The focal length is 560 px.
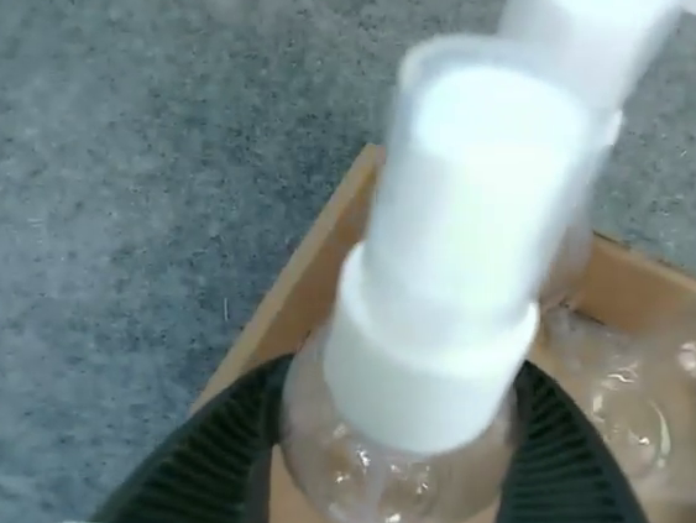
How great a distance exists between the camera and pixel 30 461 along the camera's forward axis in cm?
17.2

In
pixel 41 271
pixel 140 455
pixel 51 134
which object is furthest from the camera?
pixel 51 134

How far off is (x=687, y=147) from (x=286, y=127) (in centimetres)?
15.6

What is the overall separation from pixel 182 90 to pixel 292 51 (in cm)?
4.7

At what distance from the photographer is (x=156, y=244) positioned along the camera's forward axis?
199 mm

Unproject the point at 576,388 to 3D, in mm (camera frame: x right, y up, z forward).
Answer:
(73, -41, 176)

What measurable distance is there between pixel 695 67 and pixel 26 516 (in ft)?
0.951

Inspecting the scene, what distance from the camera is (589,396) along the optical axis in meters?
0.175

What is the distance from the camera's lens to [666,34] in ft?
0.763

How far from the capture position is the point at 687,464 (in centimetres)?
16.7

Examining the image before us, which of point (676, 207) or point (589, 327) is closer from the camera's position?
point (589, 327)

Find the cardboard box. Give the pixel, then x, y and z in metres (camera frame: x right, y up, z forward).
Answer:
(318,263), at (-0.008, -0.001, 0.157)

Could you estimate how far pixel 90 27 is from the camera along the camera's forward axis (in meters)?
0.237

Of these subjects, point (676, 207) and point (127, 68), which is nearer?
point (676, 207)

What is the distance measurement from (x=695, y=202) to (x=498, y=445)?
0.157 meters

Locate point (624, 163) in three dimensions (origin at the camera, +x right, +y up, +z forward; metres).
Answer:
(0.106, 0.037, 0.209)

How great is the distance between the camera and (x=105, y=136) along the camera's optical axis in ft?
0.709

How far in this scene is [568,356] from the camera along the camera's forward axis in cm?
17.9

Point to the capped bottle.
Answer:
(387, 480)
